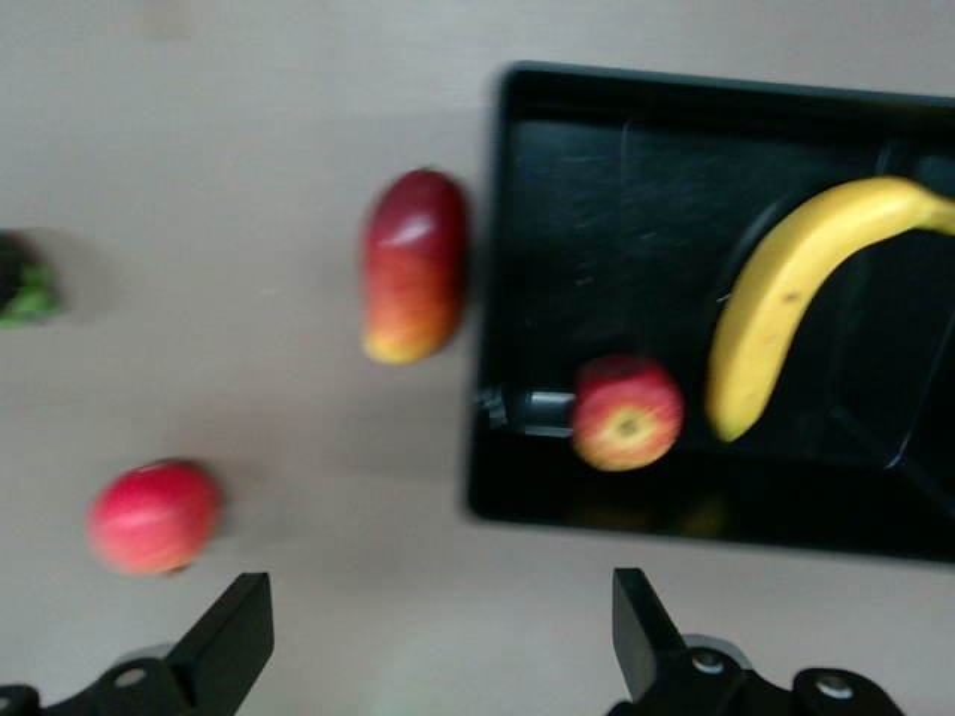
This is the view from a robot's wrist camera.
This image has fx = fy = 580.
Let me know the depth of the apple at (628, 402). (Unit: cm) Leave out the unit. 34.5
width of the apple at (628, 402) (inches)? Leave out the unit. 2.6
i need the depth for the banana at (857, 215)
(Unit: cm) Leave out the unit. 32.7
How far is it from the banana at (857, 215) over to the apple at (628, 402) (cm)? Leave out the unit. 16.7
